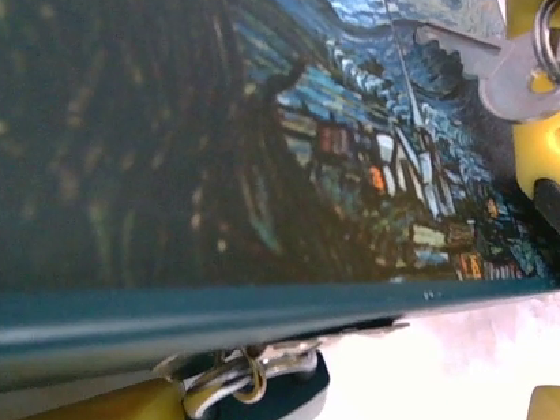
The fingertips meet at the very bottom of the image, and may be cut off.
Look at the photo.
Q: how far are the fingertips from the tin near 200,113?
about 7 cm

